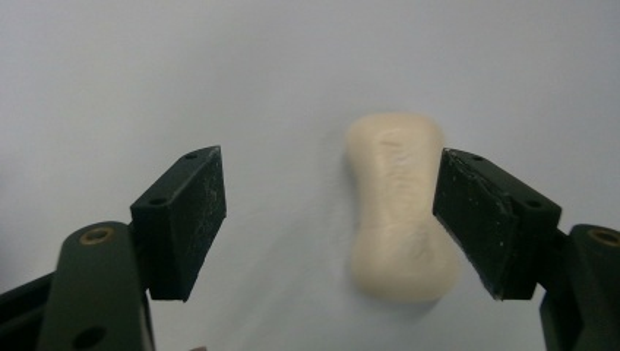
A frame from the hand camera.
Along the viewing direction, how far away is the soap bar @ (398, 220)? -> 147 mm
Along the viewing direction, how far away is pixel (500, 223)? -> 76 mm
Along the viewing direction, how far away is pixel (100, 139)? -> 192 mm
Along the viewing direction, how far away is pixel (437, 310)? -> 165 mm
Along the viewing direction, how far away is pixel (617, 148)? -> 186 mm
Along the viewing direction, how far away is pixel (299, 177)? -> 184 mm
